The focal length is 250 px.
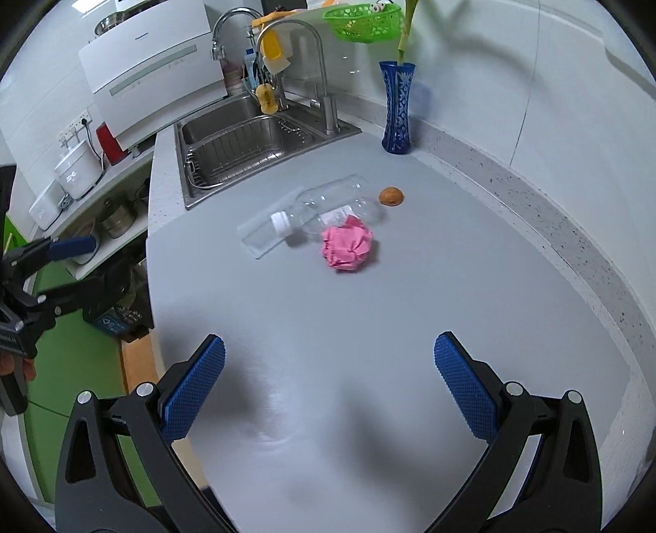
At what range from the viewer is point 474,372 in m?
0.07

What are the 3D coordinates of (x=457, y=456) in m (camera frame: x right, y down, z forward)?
(0.120, 0.177, 0.160)

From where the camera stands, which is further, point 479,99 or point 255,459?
point 479,99

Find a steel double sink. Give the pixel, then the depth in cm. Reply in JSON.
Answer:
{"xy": [250, 143], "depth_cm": 69.1}

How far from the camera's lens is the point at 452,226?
0.32 meters

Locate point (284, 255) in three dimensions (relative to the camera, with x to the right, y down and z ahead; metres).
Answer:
(-0.056, -0.013, 0.317)

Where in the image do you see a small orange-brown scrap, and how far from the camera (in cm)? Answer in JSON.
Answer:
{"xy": [391, 196], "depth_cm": 34.3}

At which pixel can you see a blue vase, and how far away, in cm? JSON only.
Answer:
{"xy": [396, 109], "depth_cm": 36.1}

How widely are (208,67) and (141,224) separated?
0.88 m

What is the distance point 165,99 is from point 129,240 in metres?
0.76

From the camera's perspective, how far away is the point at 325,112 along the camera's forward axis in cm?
47.1

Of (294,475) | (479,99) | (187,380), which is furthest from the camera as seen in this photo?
(479,99)

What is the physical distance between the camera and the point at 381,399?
20.7cm

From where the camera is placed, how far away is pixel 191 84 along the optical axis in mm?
722

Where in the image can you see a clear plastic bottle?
(328,202)

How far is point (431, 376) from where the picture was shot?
0.21m

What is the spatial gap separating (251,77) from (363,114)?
0.71m

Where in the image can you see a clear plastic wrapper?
[267,229]

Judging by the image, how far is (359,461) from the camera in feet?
0.57

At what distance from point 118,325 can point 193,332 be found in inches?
50.00

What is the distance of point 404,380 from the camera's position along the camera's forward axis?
215 millimetres

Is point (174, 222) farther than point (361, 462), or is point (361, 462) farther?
point (174, 222)

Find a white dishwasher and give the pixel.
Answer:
[156,78]
